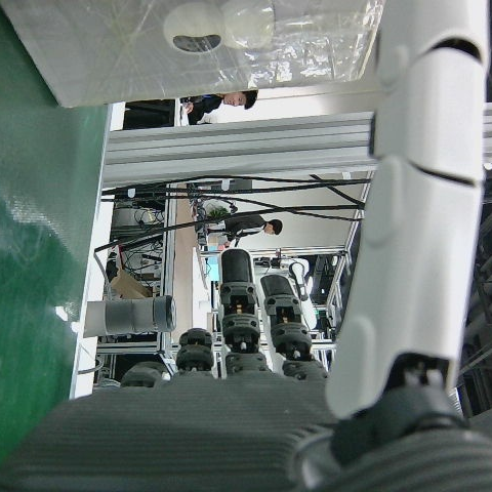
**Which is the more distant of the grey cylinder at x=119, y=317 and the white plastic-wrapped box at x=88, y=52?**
grey cylinder

